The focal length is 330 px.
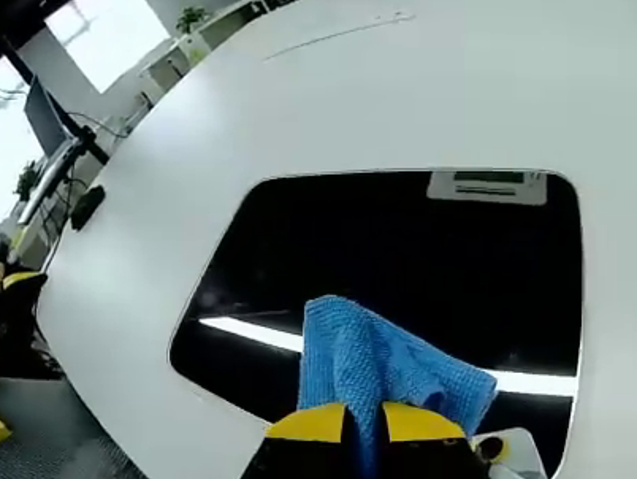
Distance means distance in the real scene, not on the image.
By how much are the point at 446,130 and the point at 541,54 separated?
0.154 metres

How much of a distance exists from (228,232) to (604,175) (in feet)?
0.847

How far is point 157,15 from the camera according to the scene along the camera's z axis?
3989mm

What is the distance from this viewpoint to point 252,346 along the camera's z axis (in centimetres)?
17.4

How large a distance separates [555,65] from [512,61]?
4.2cm

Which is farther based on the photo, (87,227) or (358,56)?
(87,227)

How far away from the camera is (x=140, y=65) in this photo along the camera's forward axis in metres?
4.100

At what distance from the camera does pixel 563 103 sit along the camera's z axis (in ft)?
0.591

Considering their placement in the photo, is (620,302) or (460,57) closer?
(620,302)

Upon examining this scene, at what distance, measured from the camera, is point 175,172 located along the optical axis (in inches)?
15.54

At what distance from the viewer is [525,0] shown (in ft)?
1.054

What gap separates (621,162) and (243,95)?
46.5cm

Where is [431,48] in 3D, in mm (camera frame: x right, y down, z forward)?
(118, -211, 305)

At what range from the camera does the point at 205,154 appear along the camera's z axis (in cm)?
37.6

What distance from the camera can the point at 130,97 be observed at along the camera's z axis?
414.8 cm

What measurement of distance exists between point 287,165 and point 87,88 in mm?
5180

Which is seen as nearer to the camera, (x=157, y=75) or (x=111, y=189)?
(x=111, y=189)

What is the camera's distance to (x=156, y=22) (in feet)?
13.260

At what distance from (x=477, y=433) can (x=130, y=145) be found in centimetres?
83.7

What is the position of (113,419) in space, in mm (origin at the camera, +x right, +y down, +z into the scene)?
(-165, 137, 197)

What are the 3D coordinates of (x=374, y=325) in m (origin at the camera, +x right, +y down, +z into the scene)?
(0.021, 0.032, 0.120)

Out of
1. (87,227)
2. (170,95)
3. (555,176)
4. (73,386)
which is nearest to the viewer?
(555,176)

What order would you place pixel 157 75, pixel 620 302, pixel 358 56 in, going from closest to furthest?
pixel 620 302, pixel 358 56, pixel 157 75
